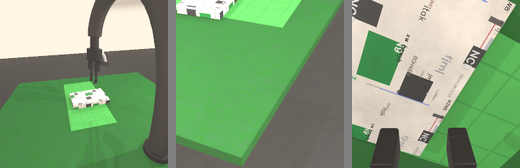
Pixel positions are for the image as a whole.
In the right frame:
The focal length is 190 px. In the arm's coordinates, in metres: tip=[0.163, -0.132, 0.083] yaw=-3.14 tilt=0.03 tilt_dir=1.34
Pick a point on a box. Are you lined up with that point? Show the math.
Box: at (404, 63)
Where the gripper would land: (423, 64)
Gap right in the picture ≈ -0.019 m
Gap up in the picture ≈ 0.001 m
Picture right, in the arm's axes = (cos(yaw), sin(yaw)) = (cos(-3.14), sin(-3.14)) = (-1.000, -0.002)
Picture up, in the arm's axes = (-sin(yaw), cos(yaw)) = (0.002, -1.000)
Move = gap right * picture right + gap up * picture up = -0.019 * (-1.000, -0.002) + 0.001 * (0.002, -1.000) = (0.019, -0.001) m
New position = tip + move = (0.163, -0.132) + (0.019, -0.001) = (0.182, -0.133) m
Length of the move = sqrt(0.019^2 + (-0.001)^2) = 0.019 m
Lined up (within 0.02 m)? 0.019 < 0.02, so yes
